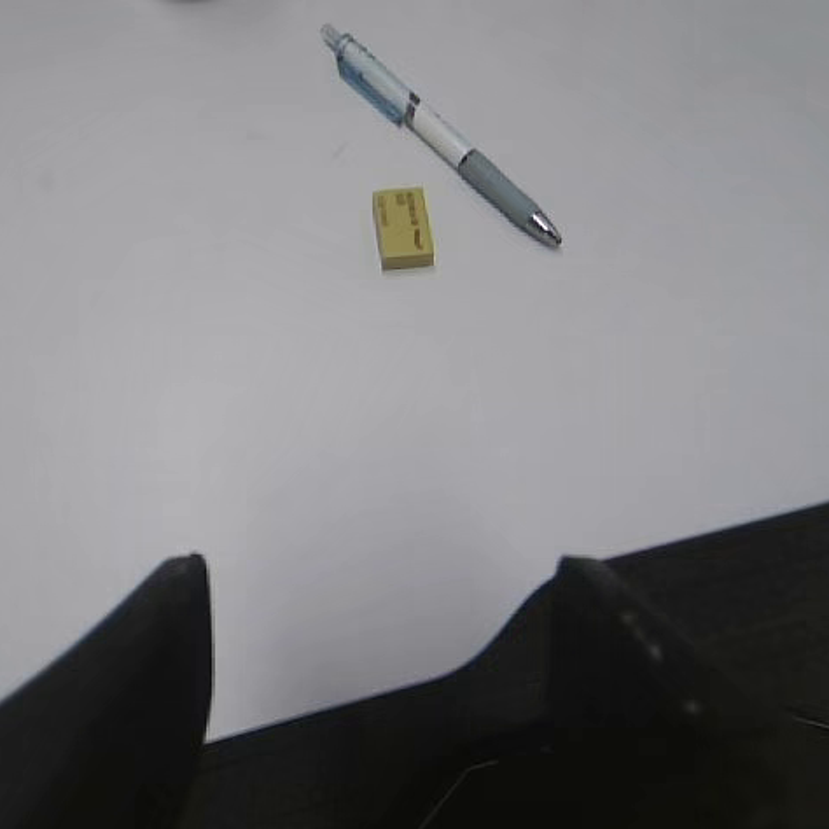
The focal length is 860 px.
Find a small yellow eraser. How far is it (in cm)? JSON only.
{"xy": [403, 231], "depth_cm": 35.3}
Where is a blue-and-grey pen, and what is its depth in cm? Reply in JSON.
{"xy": [436, 133], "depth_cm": 37.6}
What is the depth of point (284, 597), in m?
0.309
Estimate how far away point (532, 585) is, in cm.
31.5
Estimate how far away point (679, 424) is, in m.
0.340
